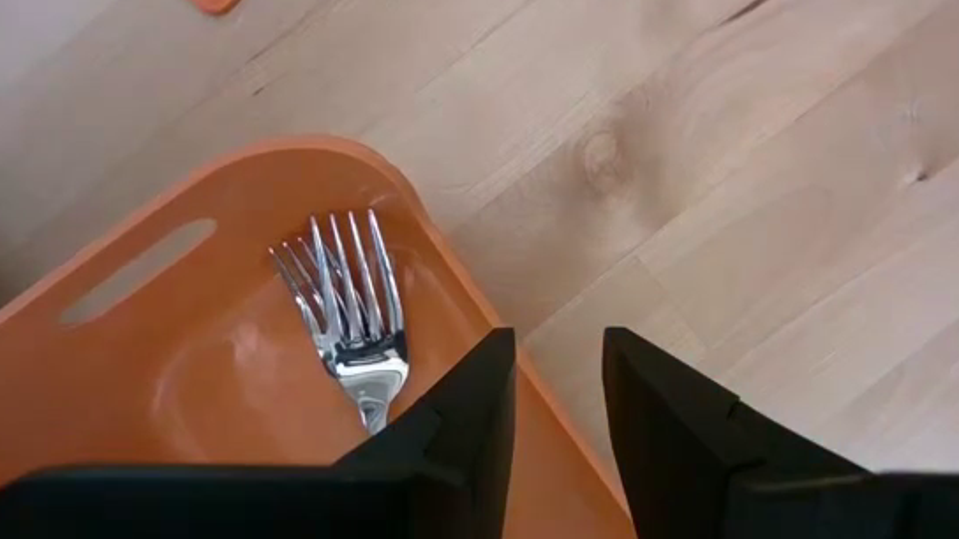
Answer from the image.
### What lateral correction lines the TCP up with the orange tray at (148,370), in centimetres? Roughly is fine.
13 cm left, roughly.

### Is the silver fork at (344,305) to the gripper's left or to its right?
For the silver fork at (344,305), it's left.

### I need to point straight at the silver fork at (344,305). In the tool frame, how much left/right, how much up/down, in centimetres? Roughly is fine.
Move the gripper 7 cm left and 3 cm down.

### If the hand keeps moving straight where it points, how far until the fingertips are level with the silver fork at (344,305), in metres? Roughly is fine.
0.08 m along the approach axis.

